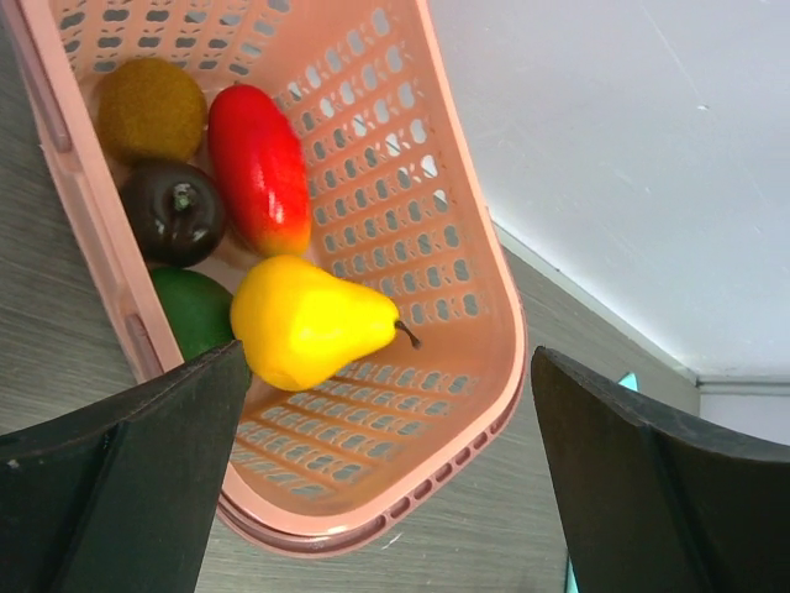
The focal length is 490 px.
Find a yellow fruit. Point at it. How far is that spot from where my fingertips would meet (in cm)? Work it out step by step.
Where the fingertips would meet: pixel (388, 353), depth ~ 14.9 cm
Yellow fruit: pixel (152, 116), depth ~ 28.3 cm
Ahead = object depth - fingertip depth = 28.3 - 14.9 = 13.4 cm
Right of the fingertips ~ -14.1 cm
Down from the fingertips ~ -12.4 cm
Distance = sqrt(ahead**2 + right**2 + down**2) = sqrt(13.4**2 + (-14.1)**2 + (-12.4)**2) = 23.1 cm
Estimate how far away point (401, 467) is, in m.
0.221
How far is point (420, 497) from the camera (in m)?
0.220
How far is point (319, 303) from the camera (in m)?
0.263
